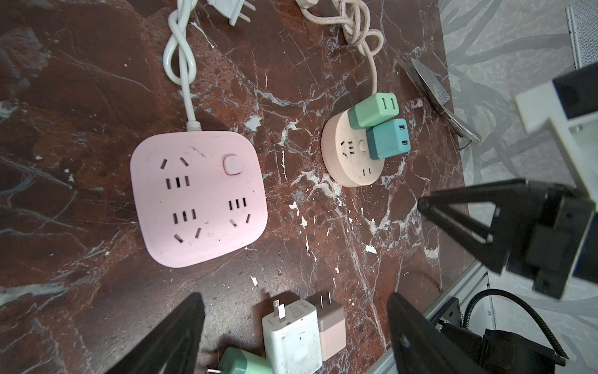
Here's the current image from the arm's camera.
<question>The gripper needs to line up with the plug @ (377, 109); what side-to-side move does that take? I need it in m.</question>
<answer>Roughly 0.093 meters right for the plug @ (377, 109).</answer>
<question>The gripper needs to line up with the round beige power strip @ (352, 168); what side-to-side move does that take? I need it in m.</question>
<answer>Roughly 0.073 meters right for the round beige power strip @ (352, 168).</answer>
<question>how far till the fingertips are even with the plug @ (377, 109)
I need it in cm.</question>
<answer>About 18.8 centimeters.</answer>
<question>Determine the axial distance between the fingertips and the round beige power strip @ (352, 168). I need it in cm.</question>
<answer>19.0 centimeters or so.</answer>
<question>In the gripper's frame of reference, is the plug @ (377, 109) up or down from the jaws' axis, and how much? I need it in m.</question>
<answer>The up/down move of the end effector in its own frame that lines it up with the plug @ (377, 109) is 0.053 meters up.</answer>
